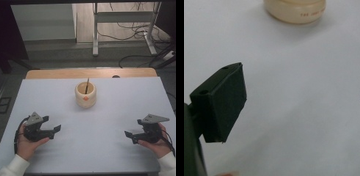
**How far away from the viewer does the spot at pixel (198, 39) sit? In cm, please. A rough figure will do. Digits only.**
22

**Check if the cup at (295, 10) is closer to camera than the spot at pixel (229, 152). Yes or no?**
No.

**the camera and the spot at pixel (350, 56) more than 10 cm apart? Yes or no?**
Yes.

